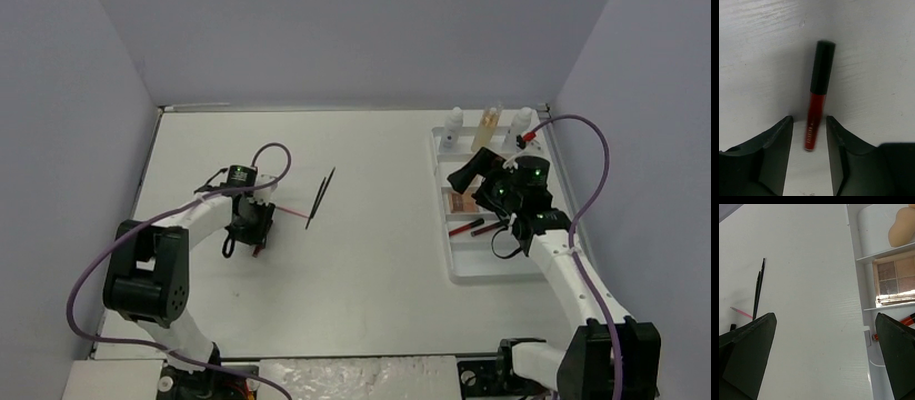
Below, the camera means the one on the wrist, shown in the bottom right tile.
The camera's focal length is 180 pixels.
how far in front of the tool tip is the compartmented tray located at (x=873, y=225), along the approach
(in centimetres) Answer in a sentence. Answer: In the gripper's forward direction, the gap from the tips to the compartmented tray located at (x=873, y=225) measures 20.1 cm.
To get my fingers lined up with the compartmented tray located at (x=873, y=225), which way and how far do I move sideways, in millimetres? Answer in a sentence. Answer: To be in line with the compartmented tray located at (x=873, y=225), the fingertips should slide 82 mm right.
